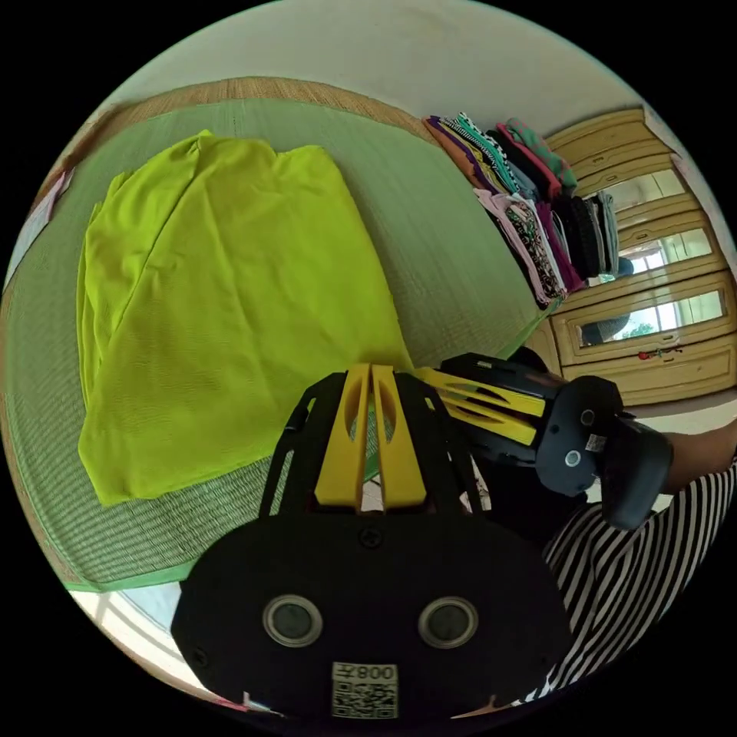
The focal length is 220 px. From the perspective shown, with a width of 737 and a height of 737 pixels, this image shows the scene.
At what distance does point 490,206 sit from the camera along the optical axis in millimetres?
563

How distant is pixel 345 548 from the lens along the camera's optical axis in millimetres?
44

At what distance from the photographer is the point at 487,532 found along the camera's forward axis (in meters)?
0.045

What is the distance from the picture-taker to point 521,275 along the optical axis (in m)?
0.580

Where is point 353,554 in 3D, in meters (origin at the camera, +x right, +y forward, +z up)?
(-0.004, 0.043, -0.045)

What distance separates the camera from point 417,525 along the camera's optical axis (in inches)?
1.94

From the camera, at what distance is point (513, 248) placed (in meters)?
0.580

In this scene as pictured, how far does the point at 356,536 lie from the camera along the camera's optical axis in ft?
0.154

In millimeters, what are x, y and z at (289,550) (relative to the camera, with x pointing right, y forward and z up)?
(-21, 42, -45)

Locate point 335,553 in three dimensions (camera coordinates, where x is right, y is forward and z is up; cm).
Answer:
(-0.9, 4.3, -4.5)

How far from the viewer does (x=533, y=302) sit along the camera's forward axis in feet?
1.912

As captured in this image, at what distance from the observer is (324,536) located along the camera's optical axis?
4.7 centimetres
